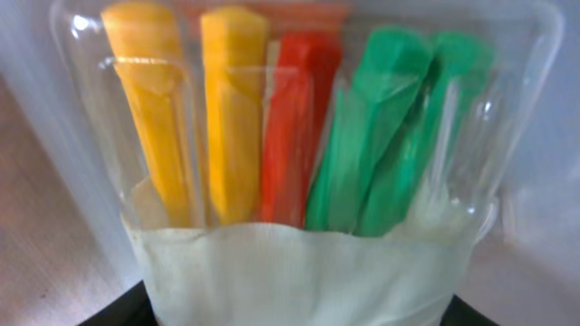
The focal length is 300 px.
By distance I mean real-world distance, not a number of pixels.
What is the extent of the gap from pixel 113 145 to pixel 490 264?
272 mm

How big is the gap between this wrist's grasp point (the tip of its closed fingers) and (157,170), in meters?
0.12

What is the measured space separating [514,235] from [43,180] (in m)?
0.32

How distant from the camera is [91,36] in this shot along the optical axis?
0.533 feet

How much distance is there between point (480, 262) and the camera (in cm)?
21.3

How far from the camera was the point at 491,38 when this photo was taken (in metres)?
0.17

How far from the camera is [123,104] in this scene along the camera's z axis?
0.17 metres

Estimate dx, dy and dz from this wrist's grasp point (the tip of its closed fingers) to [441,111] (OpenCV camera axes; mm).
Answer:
(96, -66, 87)

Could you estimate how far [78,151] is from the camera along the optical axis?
0.584 ft

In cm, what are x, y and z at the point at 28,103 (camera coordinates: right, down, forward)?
(-15.1, -3.4, 17.0)

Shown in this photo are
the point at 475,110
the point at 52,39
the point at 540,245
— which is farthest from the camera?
the point at 540,245

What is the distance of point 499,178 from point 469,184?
0.065 feet

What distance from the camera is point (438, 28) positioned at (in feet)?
0.56

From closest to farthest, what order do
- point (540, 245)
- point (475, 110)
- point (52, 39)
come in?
1. point (52, 39)
2. point (475, 110)
3. point (540, 245)

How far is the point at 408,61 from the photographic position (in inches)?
6.88

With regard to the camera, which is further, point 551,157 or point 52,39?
point 551,157

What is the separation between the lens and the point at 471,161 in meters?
0.19

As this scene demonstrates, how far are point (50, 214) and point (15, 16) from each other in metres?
0.12

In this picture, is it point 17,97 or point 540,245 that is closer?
point 17,97

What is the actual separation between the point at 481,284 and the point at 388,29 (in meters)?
0.20

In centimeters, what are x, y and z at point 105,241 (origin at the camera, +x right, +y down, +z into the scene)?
(-12.2, 5.3, 19.5)

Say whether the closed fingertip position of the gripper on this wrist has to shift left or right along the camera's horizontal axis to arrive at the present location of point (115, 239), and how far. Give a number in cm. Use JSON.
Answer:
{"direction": "left", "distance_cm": 11.5}

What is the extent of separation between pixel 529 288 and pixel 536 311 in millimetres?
24

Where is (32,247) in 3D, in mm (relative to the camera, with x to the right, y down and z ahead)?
(-170, 57, 194)

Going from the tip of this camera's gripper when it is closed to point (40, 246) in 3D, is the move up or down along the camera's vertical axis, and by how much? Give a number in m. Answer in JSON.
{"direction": "down", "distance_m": 0.022}

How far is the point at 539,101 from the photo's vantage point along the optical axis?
0.18m

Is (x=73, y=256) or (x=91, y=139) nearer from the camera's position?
(x=91, y=139)
